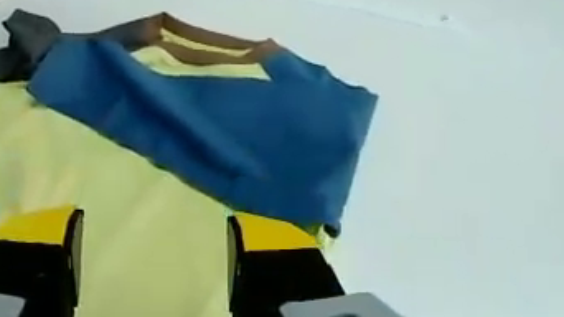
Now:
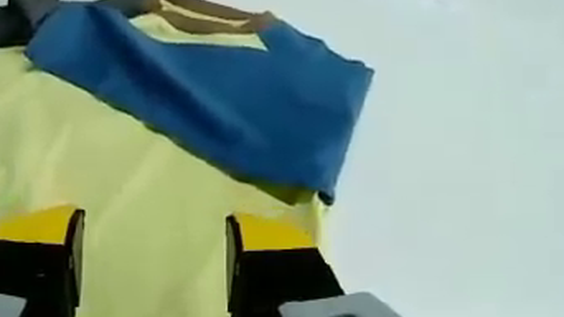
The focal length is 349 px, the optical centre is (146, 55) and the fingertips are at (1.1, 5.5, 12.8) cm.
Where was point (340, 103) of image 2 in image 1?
[345, 131]
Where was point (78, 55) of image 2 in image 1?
[80, 90]
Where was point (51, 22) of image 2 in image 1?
[53, 56]
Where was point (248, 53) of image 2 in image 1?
[251, 84]
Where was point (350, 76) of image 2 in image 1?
[353, 103]
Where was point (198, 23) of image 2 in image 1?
[200, 55]
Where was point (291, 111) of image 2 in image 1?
[295, 142]
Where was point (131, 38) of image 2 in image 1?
[132, 72]
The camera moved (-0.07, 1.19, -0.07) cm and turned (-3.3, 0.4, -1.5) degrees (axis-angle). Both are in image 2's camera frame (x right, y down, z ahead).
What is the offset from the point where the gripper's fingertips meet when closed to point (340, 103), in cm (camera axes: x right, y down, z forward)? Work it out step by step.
In image 1: (345, 131)
Lens distortion: too large to triangulate
Depth ≈ 23.1 cm
Right of the camera ≈ 14.5 cm
Down from the camera ≈ 3.5 cm
Offset = (right, down, depth) - fingertips = (14.5, 3.5, 23.1) - (1.1, 5.5, 12.8) = (13.4, -2.0, 10.3) cm
Between the fingers? no
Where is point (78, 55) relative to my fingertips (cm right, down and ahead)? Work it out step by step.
In image 1: (80, 90)
Lens distortion: too large to triangulate
Depth ≈ 32.0 cm
Right of the camera ≈ -6.4 cm
Down from the camera ≈ -0.1 cm
Offset = (right, down, depth) - fingertips = (-6.4, -0.1, 32.0) - (1.1, 5.5, 12.8) = (-7.5, -5.6, 19.2) cm
Between the fingers? no
